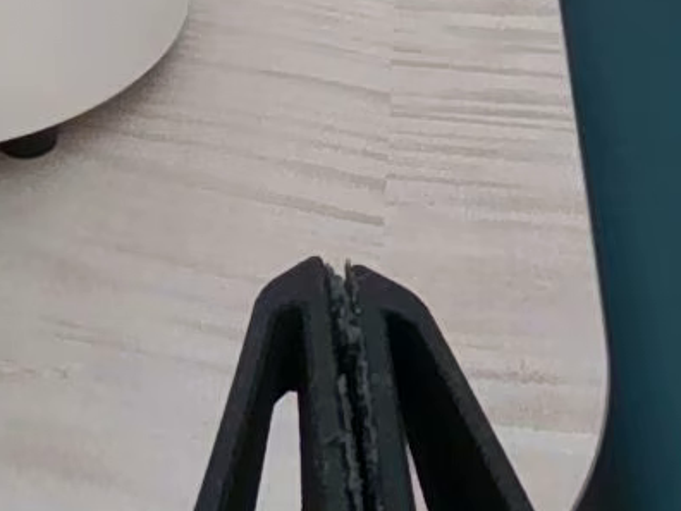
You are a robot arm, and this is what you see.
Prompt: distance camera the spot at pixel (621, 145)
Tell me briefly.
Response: 852 millimeters or so.

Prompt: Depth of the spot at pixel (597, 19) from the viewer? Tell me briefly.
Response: Estimated at 981 millimeters.

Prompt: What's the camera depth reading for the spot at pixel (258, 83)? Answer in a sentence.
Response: It's about 416 millimeters away.

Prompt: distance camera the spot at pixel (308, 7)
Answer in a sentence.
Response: That's 458 millimeters.

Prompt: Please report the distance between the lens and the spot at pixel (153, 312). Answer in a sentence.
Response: It's 324 millimeters away.

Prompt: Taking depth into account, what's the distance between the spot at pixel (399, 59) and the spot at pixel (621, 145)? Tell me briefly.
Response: ~454 millimeters

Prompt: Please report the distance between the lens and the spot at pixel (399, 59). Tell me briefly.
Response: About 437 millimeters from the camera.

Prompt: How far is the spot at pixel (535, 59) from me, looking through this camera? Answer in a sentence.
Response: I'd say 444 millimeters.

